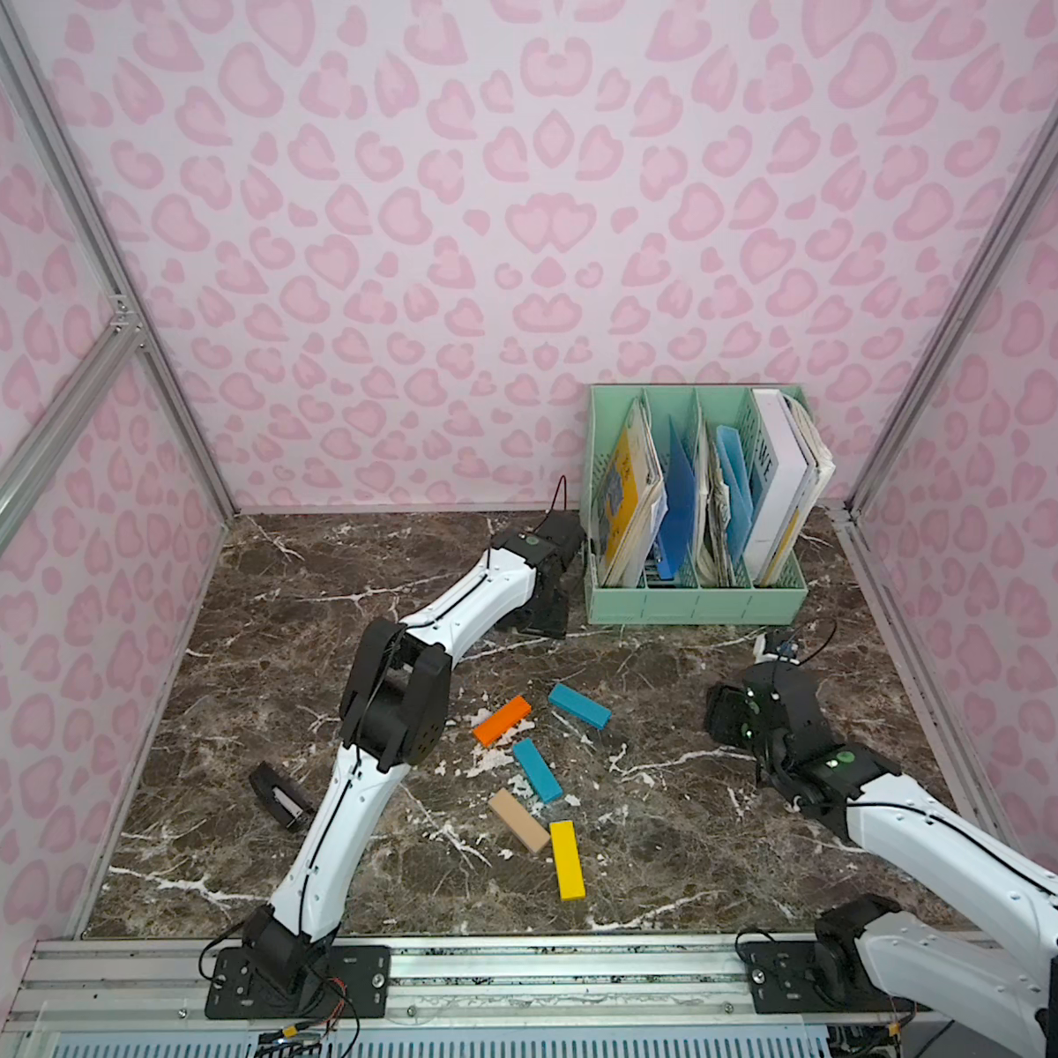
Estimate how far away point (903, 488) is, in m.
1.15
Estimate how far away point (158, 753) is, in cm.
93.9
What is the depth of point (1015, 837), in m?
0.90
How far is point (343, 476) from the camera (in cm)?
122.2
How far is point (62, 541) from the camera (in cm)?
84.1
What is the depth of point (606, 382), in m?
1.08
